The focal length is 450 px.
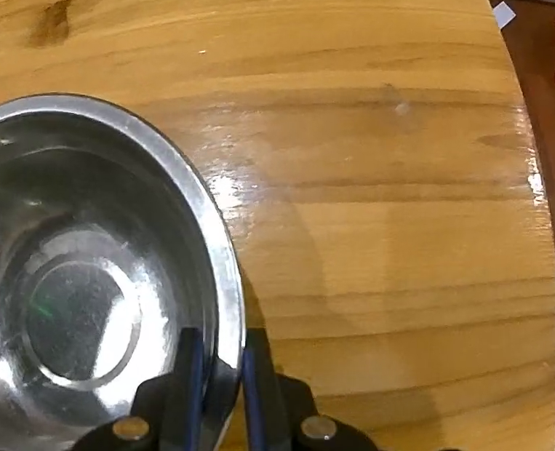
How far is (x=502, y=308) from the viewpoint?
0.171m

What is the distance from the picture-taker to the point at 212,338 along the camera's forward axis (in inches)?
4.41

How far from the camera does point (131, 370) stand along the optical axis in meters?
0.156

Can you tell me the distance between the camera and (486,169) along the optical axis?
0.599 feet

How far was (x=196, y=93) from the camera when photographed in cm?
18.8

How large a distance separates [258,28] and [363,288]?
0.415 feet

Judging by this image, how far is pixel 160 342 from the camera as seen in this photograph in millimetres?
156

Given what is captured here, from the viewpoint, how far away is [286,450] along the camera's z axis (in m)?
0.075

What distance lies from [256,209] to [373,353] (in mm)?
74

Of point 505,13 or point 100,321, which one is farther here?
point 505,13

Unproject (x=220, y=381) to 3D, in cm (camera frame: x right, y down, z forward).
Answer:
(-1.4, 4.0, 10.8)

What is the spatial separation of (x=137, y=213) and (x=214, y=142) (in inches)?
1.96

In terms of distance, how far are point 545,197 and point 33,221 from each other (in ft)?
0.741

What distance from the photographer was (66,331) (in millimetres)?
161

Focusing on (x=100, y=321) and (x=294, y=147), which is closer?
(x=100, y=321)

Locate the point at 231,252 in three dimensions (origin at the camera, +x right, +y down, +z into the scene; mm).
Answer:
(-12, 7, 114)

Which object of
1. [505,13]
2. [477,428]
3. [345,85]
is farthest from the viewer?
[505,13]

